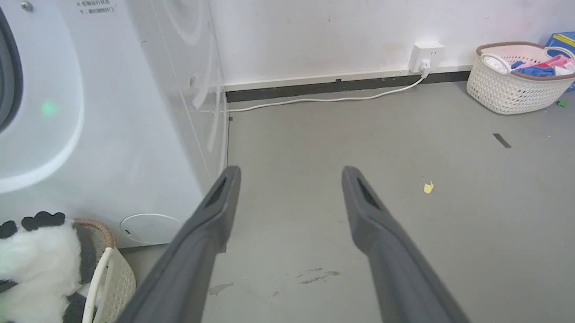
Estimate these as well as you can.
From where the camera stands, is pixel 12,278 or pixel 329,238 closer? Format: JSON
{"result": "pixel 12,278"}
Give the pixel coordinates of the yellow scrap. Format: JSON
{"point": [427, 186]}
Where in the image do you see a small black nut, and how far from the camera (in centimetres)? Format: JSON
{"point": null, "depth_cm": null}
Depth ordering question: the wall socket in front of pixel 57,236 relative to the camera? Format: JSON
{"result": false}
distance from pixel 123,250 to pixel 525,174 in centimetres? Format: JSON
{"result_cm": 99.0}
